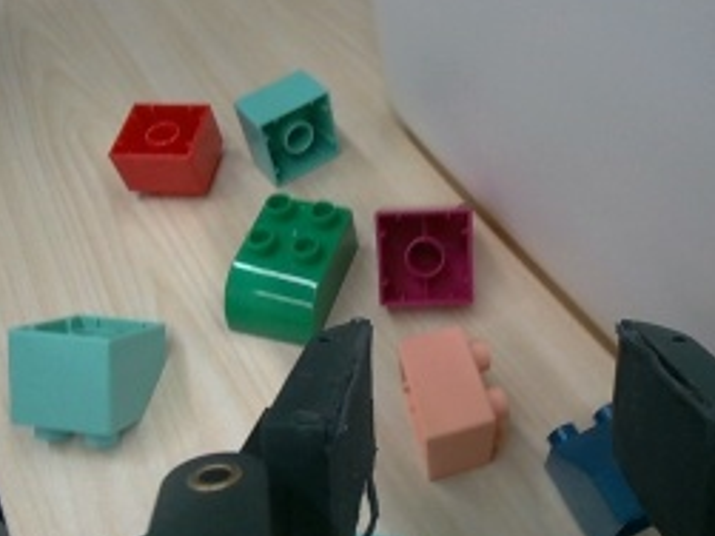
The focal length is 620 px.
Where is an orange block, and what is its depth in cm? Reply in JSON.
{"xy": [457, 406], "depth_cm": 16.2}
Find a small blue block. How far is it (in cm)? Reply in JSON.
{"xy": [283, 112], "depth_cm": 23.0}
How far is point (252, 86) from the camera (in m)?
0.288
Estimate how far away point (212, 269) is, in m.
0.228
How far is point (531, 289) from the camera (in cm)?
22.1
